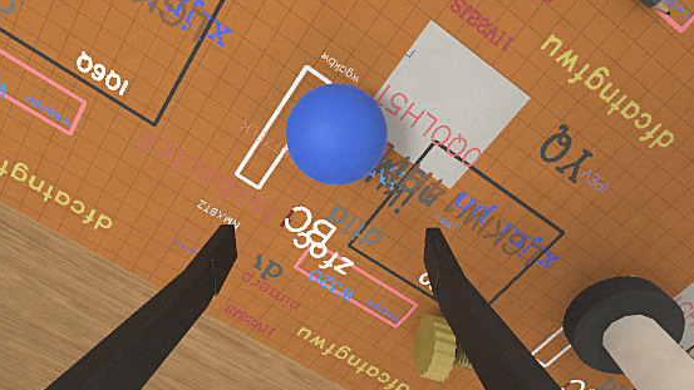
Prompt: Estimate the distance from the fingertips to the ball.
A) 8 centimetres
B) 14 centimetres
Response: A

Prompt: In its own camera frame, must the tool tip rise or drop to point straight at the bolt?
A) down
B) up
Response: A

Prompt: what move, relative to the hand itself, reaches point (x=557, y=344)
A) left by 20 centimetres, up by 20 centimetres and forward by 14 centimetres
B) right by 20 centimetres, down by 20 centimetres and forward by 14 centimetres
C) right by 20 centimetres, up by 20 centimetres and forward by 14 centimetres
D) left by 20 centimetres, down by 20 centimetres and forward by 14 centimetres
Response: B

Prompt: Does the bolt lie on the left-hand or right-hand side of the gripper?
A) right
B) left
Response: A

